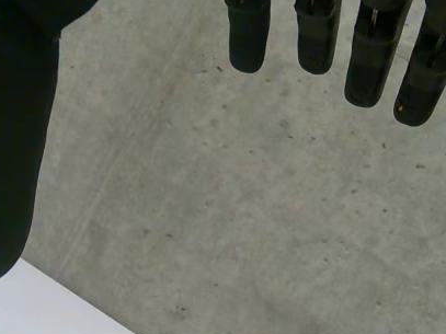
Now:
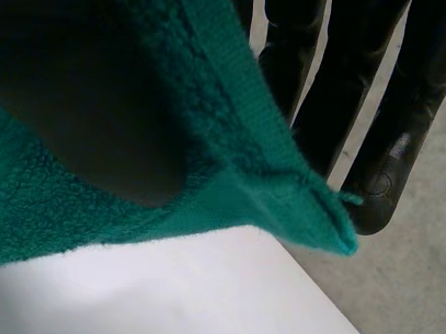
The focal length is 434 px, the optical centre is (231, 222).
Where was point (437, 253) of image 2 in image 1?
[271, 304]
